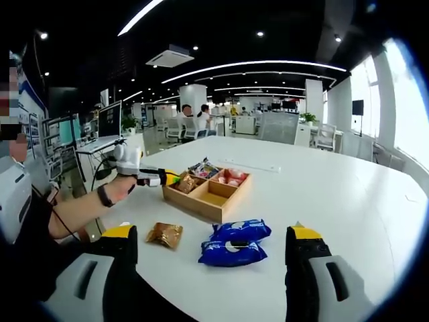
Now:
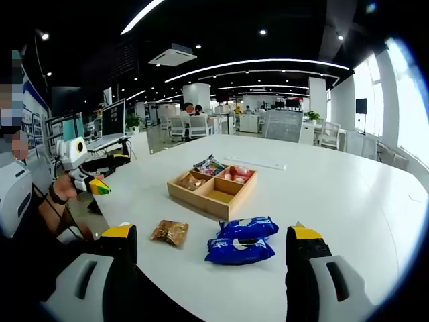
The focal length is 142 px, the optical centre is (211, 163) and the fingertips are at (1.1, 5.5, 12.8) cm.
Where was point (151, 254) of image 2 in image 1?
[147, 256]
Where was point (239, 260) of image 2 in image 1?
[231, 262]
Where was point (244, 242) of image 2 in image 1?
[236, 245]
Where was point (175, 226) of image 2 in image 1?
[170, 228]
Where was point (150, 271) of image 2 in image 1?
[145, 272]
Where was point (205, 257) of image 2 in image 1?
[198, 259]
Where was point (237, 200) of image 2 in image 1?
[231, 203]
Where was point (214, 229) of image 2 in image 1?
[208, 231]
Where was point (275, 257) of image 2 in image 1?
[267, 260]
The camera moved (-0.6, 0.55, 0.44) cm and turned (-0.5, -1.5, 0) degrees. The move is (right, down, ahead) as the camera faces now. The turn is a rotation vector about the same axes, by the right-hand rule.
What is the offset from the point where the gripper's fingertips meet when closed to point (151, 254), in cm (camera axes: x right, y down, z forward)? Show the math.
Same point in image 1: (147, 256)
Lens distortion: too large to triangulate
Depth ≈ 21.6 cm
Right of the camera ≈ -11.6 cm
Down from the camera ≈ 17.7 cm
Offset = (right, down, depth) − fingertips = (-11.6, 17.7, 21.6) − (1.1, 5.5, 12.8) = (-12.7, 12.2, 8.8) cm
If I closed now, would that point be between the fingertips? no
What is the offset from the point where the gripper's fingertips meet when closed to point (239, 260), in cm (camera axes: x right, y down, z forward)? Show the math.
Same point in image 1: (231, 262)
Lens distortion: too large to triangulate
Depth ≈ 18.8 cm
Right of the camera ≈ 4.6 cm
Down from the camera ≈ 15.7 cm
Offset = (right, down, depth) − fingertips = (4.6, 15.7, 18.8) − (1.1, 5.5, 12.8) = (3.5, 10.2, 6.0) cm
If I closed now, would that point be between the fingertips? no
